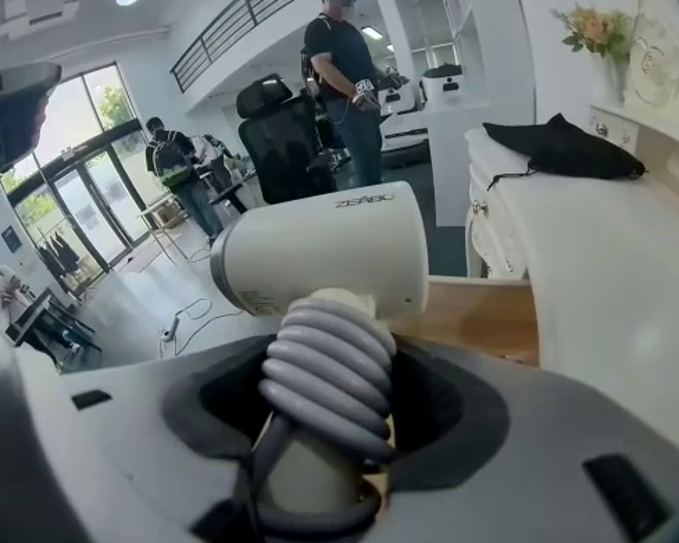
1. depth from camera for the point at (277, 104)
35.5 in
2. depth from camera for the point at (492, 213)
12.3 in
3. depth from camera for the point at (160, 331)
54.5 in
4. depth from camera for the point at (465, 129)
32.2 in
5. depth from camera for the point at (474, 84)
36.7 in
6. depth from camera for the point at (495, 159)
11.0 in
